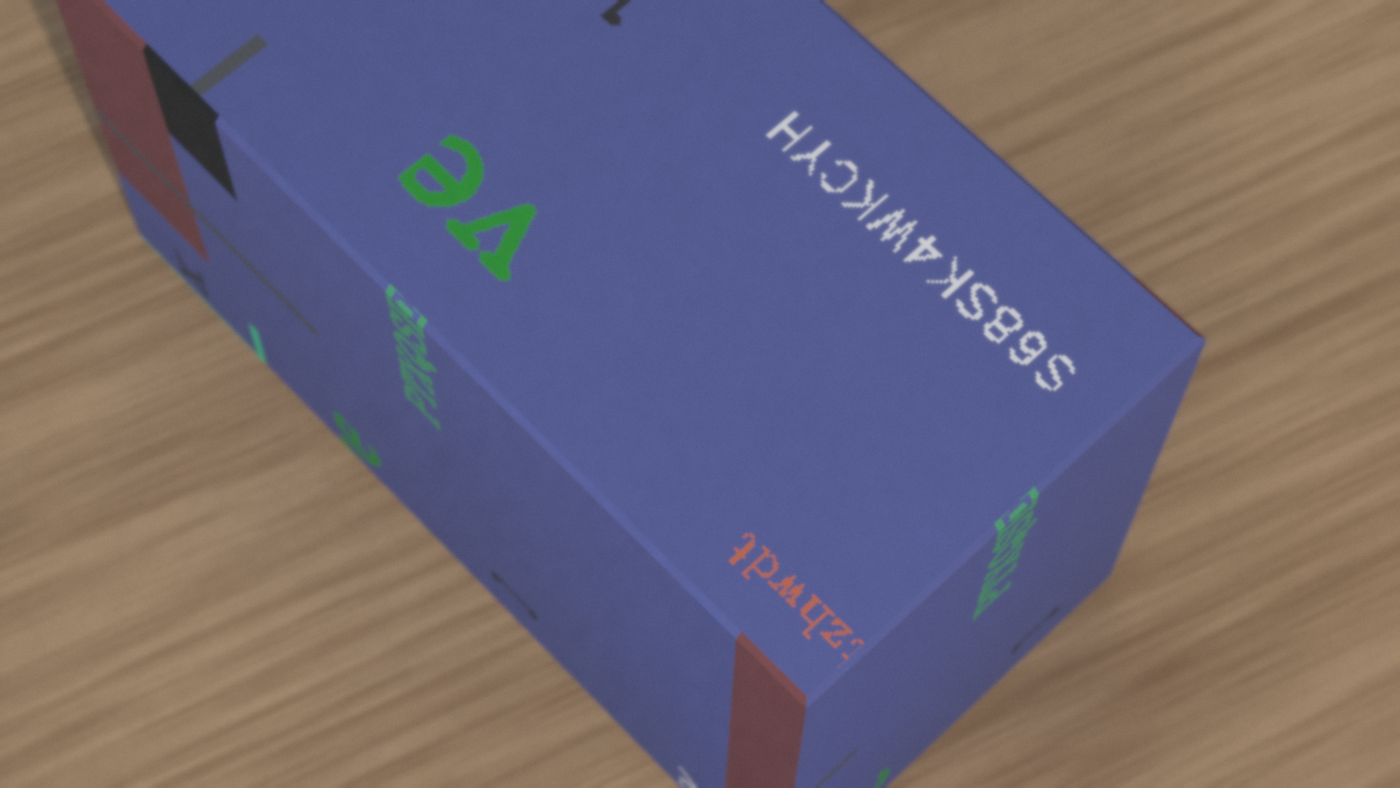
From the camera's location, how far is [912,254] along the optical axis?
12.43 inches

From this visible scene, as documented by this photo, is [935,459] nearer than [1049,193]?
Yes

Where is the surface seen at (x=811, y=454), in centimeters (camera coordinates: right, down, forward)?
(1.2, 0.7, 30.6)

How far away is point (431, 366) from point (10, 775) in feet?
0.30

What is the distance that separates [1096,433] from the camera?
12.10 inches

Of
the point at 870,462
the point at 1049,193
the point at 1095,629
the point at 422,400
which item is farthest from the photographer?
the point at 1049,193

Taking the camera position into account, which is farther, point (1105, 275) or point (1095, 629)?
point (1095, 629)

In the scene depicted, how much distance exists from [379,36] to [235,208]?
3.1 cm

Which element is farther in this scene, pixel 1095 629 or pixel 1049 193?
pixel 1049 193

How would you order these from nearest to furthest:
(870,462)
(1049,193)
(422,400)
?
1. (870,462)
2. (422,400)
3. (1049,193)

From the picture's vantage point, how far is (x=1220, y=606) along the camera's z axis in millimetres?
379

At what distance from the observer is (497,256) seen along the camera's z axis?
1.033 ft

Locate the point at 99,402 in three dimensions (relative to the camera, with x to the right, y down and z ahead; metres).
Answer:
(-0.083, 0.001, 0.389)

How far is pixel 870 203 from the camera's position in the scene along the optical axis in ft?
1.04

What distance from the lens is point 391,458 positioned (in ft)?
1.21

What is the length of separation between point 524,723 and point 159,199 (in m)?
0.08

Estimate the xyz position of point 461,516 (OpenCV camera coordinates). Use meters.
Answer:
(-0.030, 0.016, 0.360)

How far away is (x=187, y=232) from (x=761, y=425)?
4.04 inches

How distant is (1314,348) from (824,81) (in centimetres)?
10.4

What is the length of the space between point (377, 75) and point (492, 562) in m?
0.07

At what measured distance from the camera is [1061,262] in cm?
31.6

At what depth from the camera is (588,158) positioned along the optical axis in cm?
32.0

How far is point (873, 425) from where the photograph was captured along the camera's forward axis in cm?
30.7
